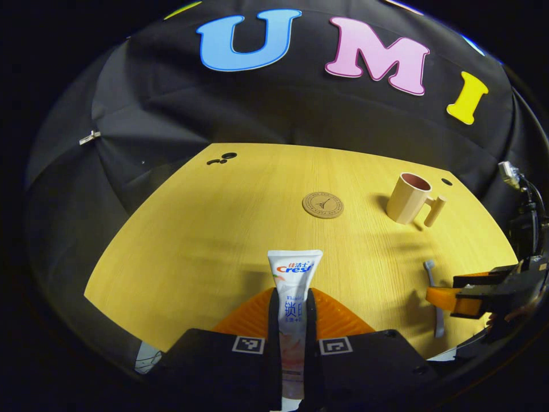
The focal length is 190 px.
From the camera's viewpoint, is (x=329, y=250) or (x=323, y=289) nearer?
(x=323, y=289)

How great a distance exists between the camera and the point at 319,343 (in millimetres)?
59

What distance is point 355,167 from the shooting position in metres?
0.549

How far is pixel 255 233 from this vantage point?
1.096 ft

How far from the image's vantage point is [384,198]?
420 millimetres

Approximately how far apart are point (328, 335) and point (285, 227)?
0.918 feet

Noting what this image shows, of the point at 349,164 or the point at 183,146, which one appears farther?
the point at 183,146

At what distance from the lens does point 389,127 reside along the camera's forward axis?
0.506 meters

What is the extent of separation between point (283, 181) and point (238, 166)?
6.37 inches

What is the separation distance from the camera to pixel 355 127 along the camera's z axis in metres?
0.554

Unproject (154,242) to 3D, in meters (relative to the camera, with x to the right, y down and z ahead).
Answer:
(-0.247, 0.080, 0.307)

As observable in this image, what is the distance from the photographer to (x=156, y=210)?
1.253 feet

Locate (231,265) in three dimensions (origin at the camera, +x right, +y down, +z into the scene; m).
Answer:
(-0.071, 0.108, 0.276)

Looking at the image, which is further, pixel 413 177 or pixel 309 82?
pixel 309 82

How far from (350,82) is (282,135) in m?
0.332

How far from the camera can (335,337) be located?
0.066 metres

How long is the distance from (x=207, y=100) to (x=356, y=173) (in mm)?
586

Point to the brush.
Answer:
(440,324)
